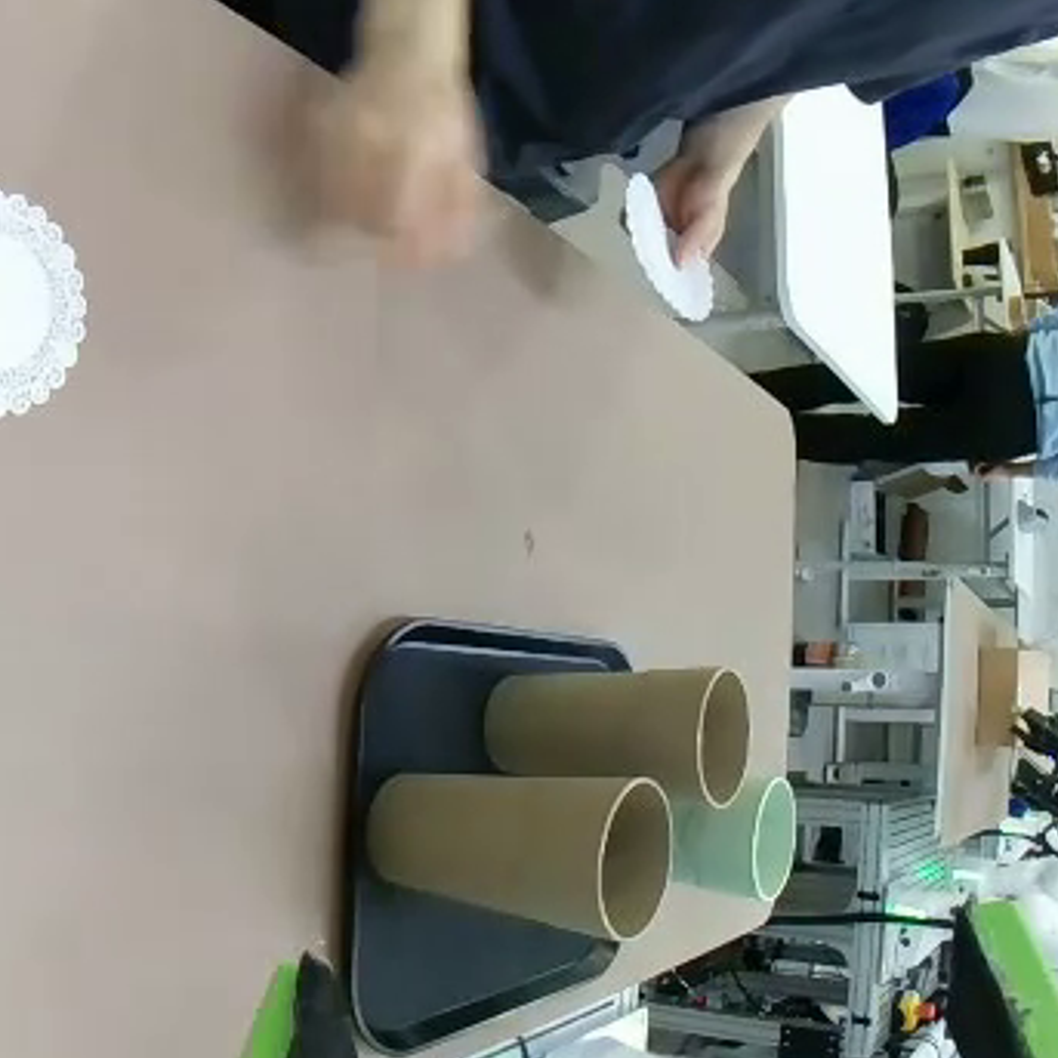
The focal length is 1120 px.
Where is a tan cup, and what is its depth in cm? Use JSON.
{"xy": [562, 852], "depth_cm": 54.7}
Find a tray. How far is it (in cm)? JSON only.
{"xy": [439, 967], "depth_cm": 68.7}
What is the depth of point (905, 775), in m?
2.968
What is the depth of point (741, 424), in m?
1.134
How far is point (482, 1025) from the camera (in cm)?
70.9
